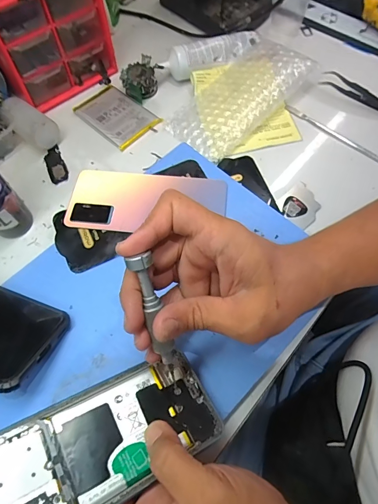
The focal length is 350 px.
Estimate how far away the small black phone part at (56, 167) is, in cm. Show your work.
Opposite edges: (48, 149), (62, 182)
Real size: about 4.0 cm
Apparent size = sqrt((62 - 48)^2 + (182 - 149)^2) = 36 px
Depth = focal length * real size / apparent size = 350 * 4.0 / 36 = 38.9 cm
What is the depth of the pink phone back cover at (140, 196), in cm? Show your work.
Opposite edges: (69, 199), (226, 210)
Real size: about 16.1 cm
Apparent size = sqrt((226 - 69)^2 + (210 - 199)^2) = 157 px
Depth = focal length * real size / apparent size = 350 * 16.1 / 157 = 35.9 cm
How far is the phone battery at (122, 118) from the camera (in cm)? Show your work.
Opposite edges: (73, 108), (161, 121)
Real size: about 10.8 cm
Apparent size = sqrt((161 - 73)^2 + (121 - 108)^2) = 89 px
Depth = focal length * real size / apparent size = 350 * 10.8 / 89 = 42.5 cm
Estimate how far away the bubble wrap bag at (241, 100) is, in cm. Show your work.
Opposite edges: (292, 49), (195, 149)
Real size: about 16.3 cm
Apparent size = sqrt((292 - 195)^2 + (149 - 49)^2) = 139 px
Depth = focal length * real size / apparent size = 350 * 16.3 / 139 = 41.0 cm
